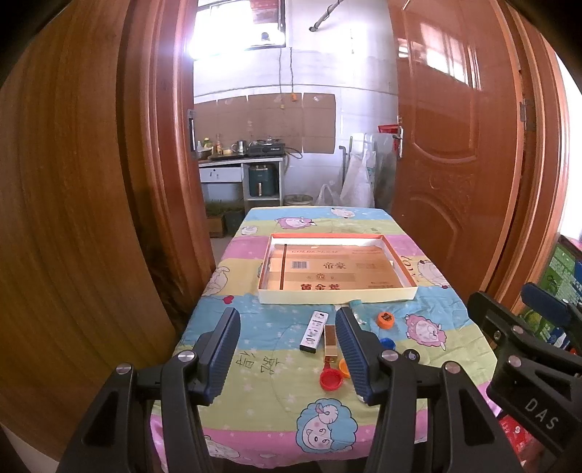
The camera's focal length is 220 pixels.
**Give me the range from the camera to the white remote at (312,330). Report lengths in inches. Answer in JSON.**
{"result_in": 12.9}

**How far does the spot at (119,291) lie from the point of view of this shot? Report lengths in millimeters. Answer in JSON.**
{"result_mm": 208}

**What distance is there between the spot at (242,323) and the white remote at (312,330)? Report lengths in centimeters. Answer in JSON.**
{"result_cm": 11.6}

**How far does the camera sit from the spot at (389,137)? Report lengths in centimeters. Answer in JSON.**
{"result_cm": 194.4}

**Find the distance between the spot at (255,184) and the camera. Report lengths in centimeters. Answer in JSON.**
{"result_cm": 193.9}

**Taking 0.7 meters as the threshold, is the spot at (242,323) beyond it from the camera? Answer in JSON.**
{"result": false}

